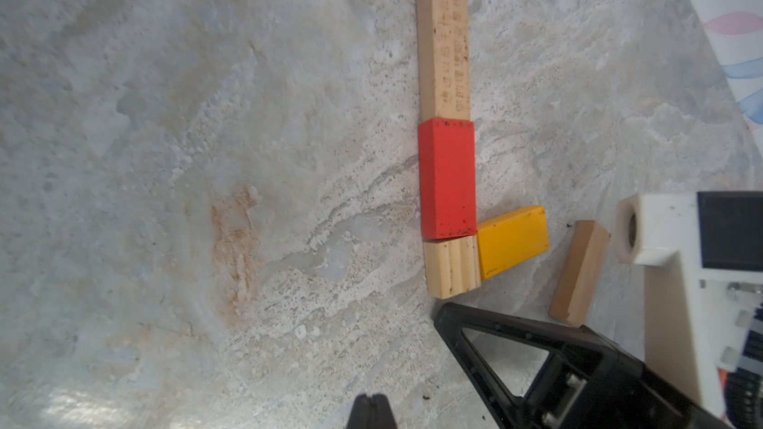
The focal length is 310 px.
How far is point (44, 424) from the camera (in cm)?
11.1
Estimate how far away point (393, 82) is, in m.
0.166
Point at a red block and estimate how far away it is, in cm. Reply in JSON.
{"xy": [447, 137], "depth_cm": 16.6}
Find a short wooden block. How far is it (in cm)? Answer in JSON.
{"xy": [450, 256], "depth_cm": 17.1}
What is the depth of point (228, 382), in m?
0.137
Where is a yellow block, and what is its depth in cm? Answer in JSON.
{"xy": [514, 235], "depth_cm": 19.2}
